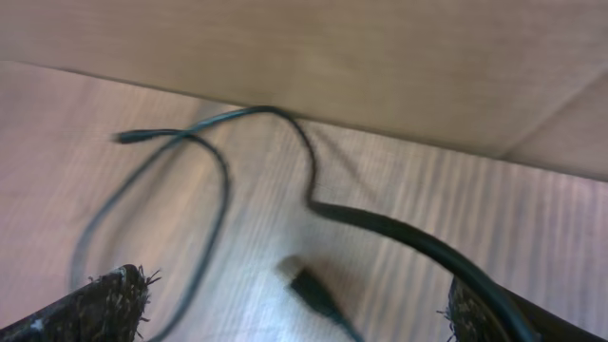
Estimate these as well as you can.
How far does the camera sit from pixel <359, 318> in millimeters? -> about 178 mm
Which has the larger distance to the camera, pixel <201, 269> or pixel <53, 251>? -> pixel <53, 251>
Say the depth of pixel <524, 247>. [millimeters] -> about 168 mm
